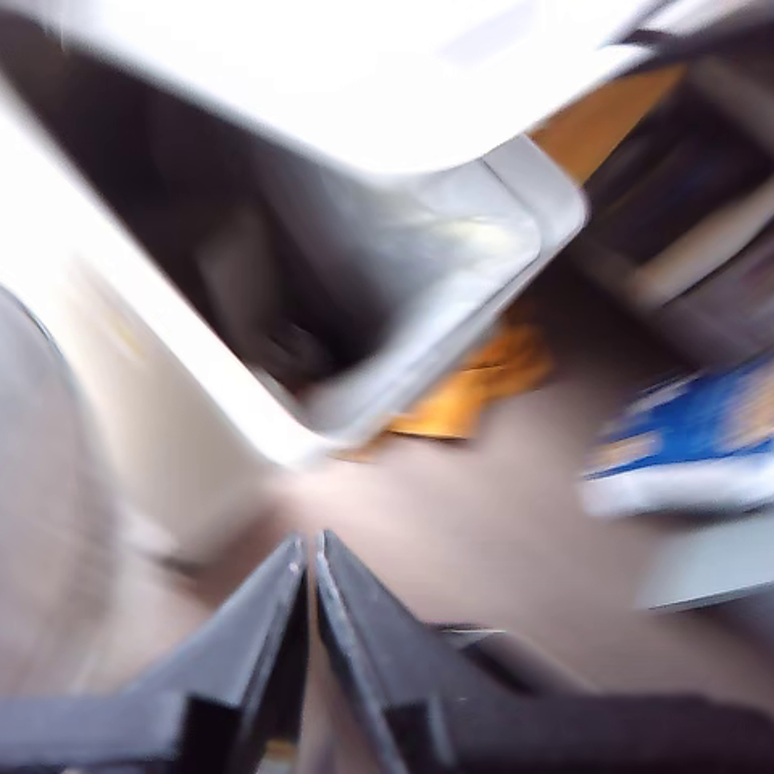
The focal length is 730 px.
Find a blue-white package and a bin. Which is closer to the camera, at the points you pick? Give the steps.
Blue-white package: at (694, 444), depth ≈ 106.7 cm
Bin: at (468, 308), depth ≈ 36.8 cm
Compare the depths: 36.8 < 106.7
Answer: bin
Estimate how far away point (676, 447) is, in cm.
109.1
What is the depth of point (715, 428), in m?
1.05
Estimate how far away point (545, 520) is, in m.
1.18
